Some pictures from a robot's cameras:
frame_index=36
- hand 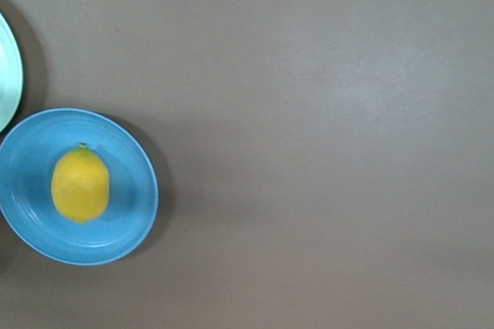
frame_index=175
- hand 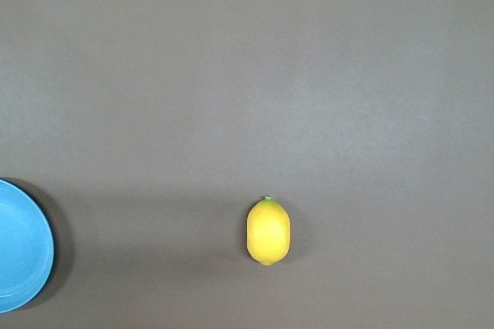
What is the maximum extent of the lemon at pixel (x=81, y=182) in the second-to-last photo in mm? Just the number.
91
